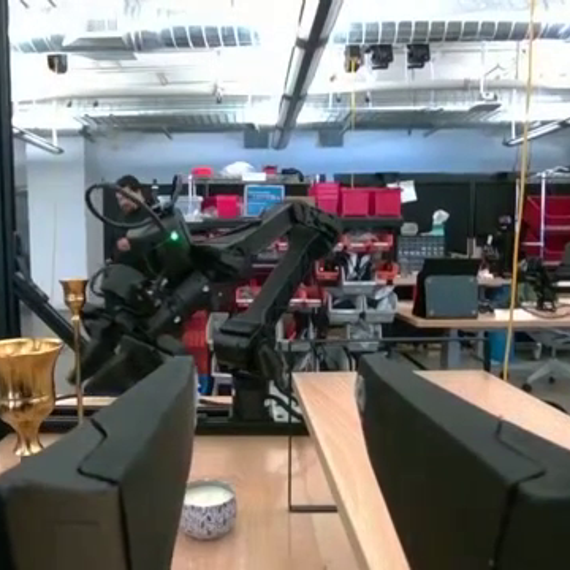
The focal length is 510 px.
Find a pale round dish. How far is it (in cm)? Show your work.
Location: (211, 497)
Endpoints: (209, 480), (209, 539)
Span in pixels = 539 - 480 = 59 px
Physical span ≈ 5.8 cm
Distance from the camera = focal length × physical span / span in pixels = 510 × 5.8 / 59 = 50.1 cm
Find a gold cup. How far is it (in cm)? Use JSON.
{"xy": [21, 358], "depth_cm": 19.9}
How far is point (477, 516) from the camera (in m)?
0.064
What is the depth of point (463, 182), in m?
4.337
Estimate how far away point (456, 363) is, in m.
2.531
